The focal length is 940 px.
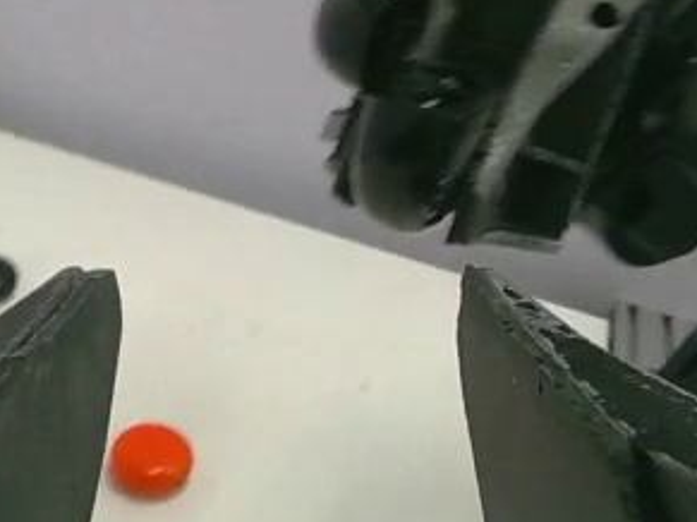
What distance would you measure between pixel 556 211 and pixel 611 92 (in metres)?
0.036

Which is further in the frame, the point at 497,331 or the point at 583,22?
the point at 583,22

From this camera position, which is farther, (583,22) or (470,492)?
(470,492)

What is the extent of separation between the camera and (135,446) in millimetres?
555

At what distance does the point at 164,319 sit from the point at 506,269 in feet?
1.084

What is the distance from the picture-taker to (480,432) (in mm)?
133

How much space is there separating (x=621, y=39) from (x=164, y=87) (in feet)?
2.288

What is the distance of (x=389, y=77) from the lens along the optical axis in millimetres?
178

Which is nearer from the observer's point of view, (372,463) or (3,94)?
(372,463)

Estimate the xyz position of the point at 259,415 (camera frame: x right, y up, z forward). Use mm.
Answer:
(-60, -101, 633)

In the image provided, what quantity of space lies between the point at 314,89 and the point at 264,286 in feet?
0.660

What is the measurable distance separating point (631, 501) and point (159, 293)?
675mm

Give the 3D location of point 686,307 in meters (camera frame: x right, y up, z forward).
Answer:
(0.298, -0.040, 0.860)

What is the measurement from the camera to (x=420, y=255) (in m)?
0.871

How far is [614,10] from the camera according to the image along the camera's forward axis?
23.8 cm

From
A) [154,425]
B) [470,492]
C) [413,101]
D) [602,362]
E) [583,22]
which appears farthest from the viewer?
[470,492]

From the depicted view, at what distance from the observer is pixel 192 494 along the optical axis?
1.838 ft

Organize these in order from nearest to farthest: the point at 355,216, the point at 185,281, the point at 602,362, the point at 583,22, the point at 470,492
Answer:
the point at 602,362 → the point at 583,22 → the point at 470,492 → the point at 185,281 → the point at 355,216

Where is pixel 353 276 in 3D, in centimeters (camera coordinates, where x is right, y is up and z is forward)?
(0.3, -1.2, 81.0)

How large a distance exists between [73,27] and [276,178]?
0.251 m

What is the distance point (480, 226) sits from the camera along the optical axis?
210mm

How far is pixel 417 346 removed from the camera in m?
0.740

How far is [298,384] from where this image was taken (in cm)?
66.9
